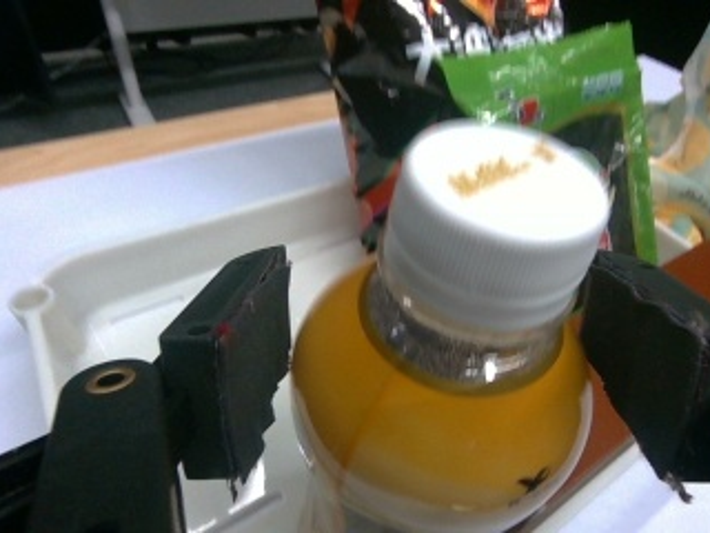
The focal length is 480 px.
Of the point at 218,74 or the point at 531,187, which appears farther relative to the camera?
the point at 218,74

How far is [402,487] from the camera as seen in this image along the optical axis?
75mm

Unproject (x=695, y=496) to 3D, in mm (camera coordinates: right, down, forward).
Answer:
(152, 102, 201)

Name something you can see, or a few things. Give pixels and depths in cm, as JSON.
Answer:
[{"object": "orange juice bottle", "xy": [444, 389], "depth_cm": 7.5}, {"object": "white cap", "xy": [500, 205], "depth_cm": 6.1}]

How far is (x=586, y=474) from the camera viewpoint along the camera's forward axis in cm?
15.8

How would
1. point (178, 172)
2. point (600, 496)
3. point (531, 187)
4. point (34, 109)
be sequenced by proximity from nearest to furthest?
1. point (531, 187)
2. point (600, 496)
3. point (178, 172)
4. point (34, 109)

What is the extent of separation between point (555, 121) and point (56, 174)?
34.1 cm

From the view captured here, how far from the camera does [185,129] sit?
1.390 ft

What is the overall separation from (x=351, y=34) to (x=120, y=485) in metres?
0.213

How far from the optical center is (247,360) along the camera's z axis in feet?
0.255

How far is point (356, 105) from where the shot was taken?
234 mm

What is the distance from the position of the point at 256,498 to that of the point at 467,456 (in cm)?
14.4

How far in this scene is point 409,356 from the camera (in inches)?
2.99

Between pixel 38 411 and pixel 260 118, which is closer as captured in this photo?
pixel 38 411

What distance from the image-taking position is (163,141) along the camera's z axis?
1.343 feet

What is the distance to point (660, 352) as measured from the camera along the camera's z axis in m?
0.070

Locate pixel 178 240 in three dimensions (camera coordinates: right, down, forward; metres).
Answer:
(-0.089, -0.013, 0.252)

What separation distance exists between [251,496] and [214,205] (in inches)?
7.54
